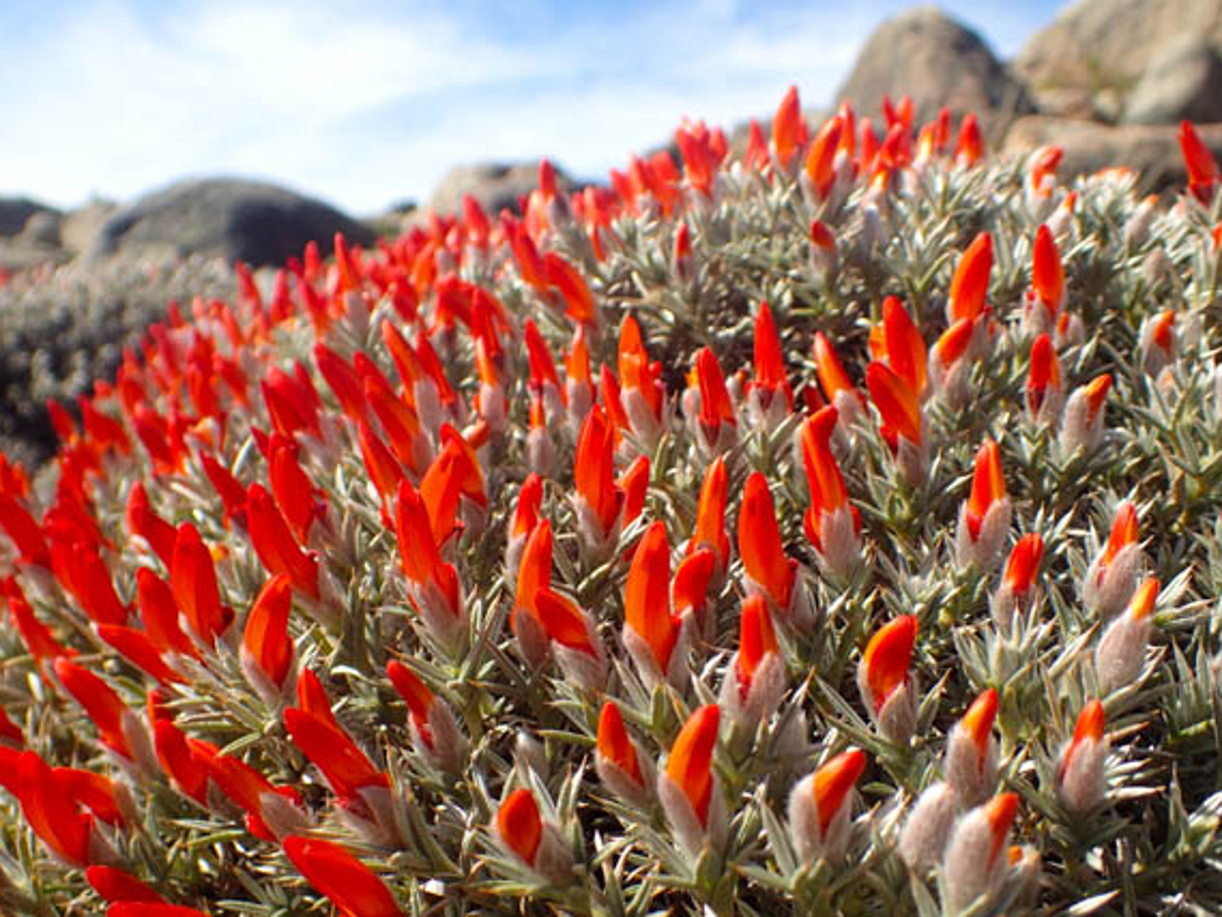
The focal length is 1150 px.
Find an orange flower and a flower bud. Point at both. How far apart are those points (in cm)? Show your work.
Orange flower: pixel (651, 598), depth: about 17.7 cm
Flower bud: pixel (694, 784), depth: about 16.0 cm
Difference in the image plane: about 2.5 cm
Depth difference = 17.7 - 16.0 = 1.7 cm
Straight-line distance = sqrt(difference in the image plane^2 + depth difference^2) = sqrt(2.5^2 + 1.7^2) = 3.0 cm
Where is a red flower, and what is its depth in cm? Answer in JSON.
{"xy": [696, 759], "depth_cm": 15.8}
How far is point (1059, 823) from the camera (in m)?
0.17
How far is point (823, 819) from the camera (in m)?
0.16
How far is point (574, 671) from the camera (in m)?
0.19
